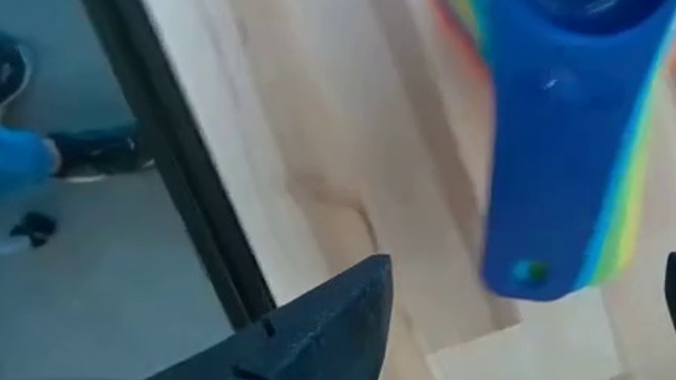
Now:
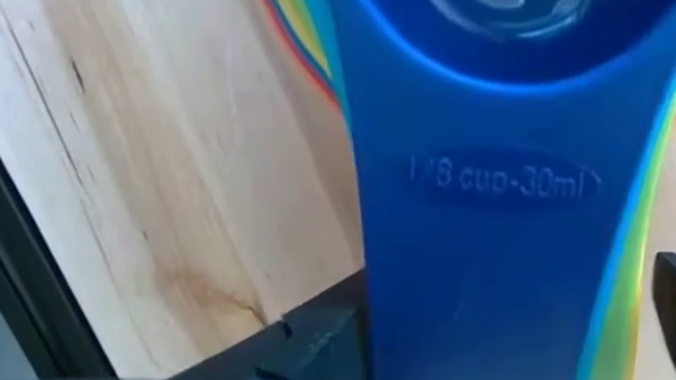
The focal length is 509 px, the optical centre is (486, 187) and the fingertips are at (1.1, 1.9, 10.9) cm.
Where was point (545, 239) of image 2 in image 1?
[590, 128]
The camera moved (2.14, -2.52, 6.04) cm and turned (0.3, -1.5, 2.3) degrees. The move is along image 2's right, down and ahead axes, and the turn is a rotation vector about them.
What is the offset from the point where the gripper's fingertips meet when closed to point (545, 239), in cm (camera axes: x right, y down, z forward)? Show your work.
In image 1: (590, 128)
Lens distortion: small
Without the rotation = (590, 128) rotated by (-0.3, 1.5, -2.3) degrees = (601, 126)
Parallax in y = 126 - 239 = -113 px
Pixels from centre = 126 - 187 = -61 px
Depth = (focal length * move down - pixels from centre * move ahead) / parallax = (509 * (-2.52) - (-61) * 6.04) / (-113) = (-1282.68 - (-368.44)) / (-113) = -914.24 / (-113) = 8.1 cm
Right of the camera = (x - centre x) * depth / focal length = (545 - 486) * 8.1 / 509 = 0.9 cm
Down from the camera = (y - centre y) * depth / focal length = (239 - 187) * 8.1 / 509 = 0.8 cm
Offset = (right, down, depth) - fingertips = (0.9, 0.8, 8.1) - (1.1, 1.9, 10.9) = (-0.2, -1.1, -2.8) cm
Would closing now pinch that exact spot? no
